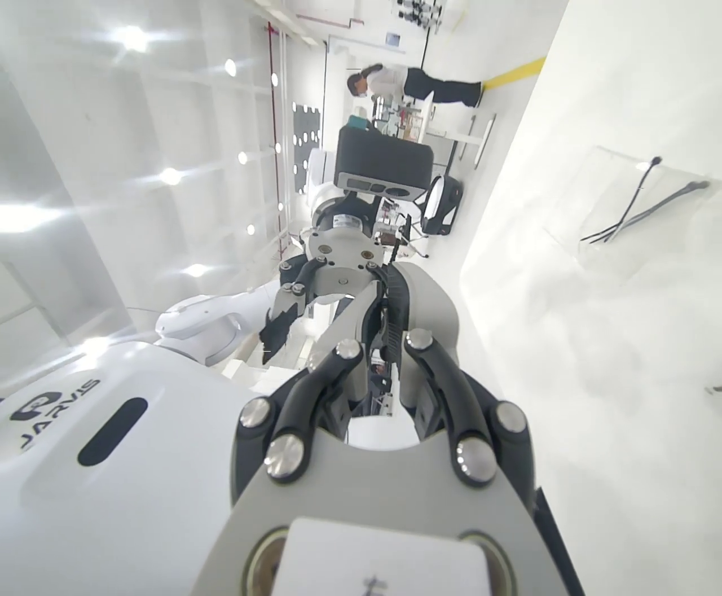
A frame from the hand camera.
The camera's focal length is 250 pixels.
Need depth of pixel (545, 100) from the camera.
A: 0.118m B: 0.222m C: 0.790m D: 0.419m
D

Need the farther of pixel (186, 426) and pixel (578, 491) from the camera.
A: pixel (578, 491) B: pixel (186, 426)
B

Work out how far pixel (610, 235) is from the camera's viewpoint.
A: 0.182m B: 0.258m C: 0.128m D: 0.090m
B

